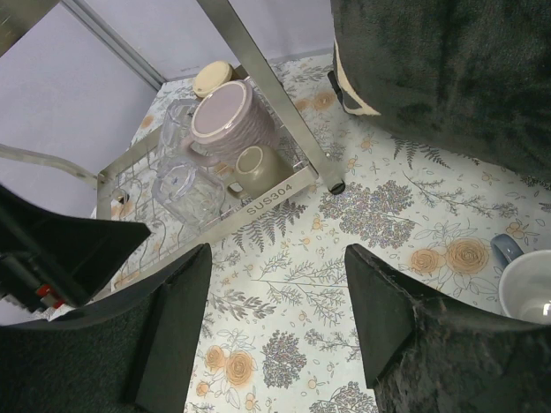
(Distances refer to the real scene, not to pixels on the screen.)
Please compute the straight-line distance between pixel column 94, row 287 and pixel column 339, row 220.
28.9 centimeters.

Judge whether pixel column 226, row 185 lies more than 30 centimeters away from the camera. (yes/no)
Yes.

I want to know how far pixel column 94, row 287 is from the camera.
25.2 centimeters.

